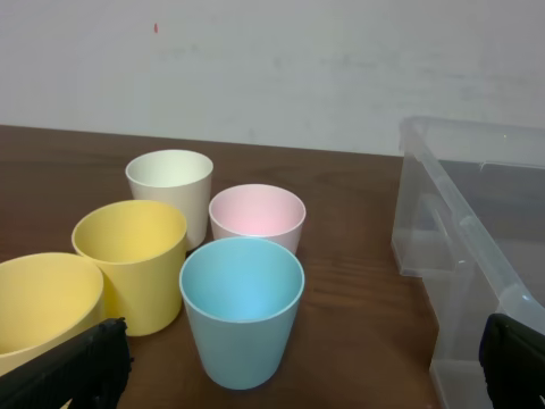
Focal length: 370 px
Which has more distance from the camera: the point at column 126, row 289 or the point at column 503, row 178? -> The point at column 503, row 178.
Compute the norm of the vector from the point at column 363, row 224 to the point at column 503, row 178. -> 0.155m.
Let me know the depth of the point at column 458, row 61. -> 0.510m.
How far does the point at column 48, row 17 lie from the point of view of this shot? -> 0.536m.
What is the distance between the camera and the point at column 390, row 277? -> 0.355m.
Please verify whether the lens is less than 0.9m from the point at column 363, row 224. Write 1 for yes and 0 for no. -> 1
Please determine how far apart the point at column 95, row 265 and the point at column 390, row 277 are. -> 0.256m.
